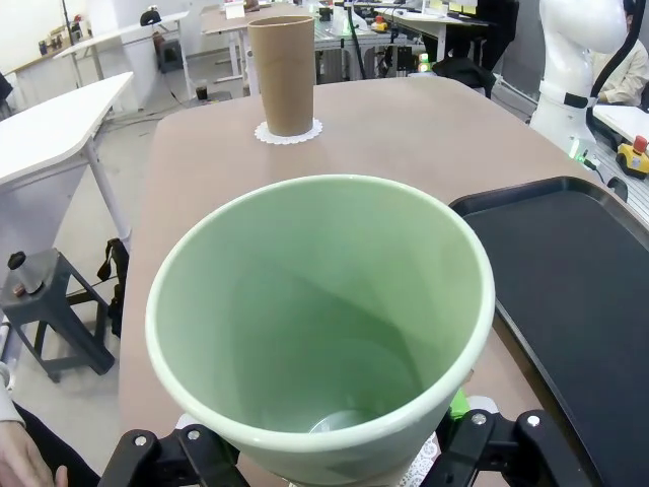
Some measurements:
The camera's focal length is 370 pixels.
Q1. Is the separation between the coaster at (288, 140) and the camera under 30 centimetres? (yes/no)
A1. no

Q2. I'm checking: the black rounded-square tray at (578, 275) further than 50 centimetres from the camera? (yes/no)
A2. no

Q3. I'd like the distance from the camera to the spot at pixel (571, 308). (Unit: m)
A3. 0.256 metres

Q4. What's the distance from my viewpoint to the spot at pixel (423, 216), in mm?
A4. 107 millimetres

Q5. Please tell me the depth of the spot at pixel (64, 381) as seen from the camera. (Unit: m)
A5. 1.099 metres

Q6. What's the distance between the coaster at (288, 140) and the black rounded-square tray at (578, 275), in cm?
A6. 38.5 centimetres

